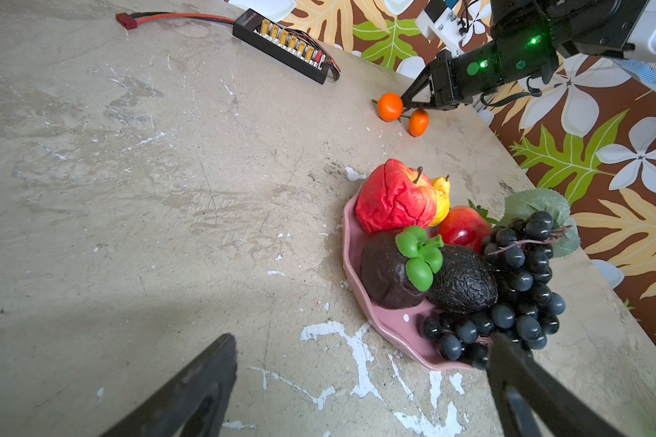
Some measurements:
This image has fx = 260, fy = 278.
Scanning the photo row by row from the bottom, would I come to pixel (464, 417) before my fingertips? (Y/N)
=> Y
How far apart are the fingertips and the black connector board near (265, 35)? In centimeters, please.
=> about 42.2 centimeters
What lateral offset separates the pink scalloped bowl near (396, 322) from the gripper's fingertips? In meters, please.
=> right 0.029 meters
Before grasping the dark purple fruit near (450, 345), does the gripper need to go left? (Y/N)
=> N
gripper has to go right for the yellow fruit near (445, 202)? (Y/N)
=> Y
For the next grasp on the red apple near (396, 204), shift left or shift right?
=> right
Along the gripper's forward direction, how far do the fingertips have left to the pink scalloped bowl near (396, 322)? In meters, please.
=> about 0.093 meters
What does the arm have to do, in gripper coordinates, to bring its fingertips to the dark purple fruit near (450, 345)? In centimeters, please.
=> right 7.2 centimeters, down 10.3 centimeters, forward 7.7 centimeters
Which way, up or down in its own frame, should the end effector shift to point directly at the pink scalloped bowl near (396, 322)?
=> down
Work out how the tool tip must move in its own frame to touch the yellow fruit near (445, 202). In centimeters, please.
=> right 9.1 centimeters, down 3.8 centimeters, forward 19.1 centimeters
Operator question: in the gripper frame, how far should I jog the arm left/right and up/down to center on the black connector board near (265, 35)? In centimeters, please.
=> left 14.0 centimeters, up 12.4 centimeters
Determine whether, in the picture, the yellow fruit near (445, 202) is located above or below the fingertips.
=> above
